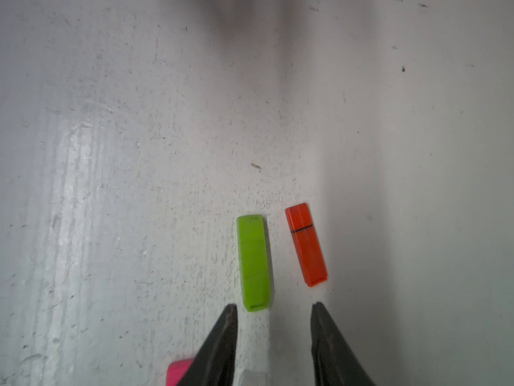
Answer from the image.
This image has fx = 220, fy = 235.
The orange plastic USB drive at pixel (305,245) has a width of 1.8 centimetres.
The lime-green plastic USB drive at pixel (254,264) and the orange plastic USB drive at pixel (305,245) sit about 3.9 centimetres from each other.
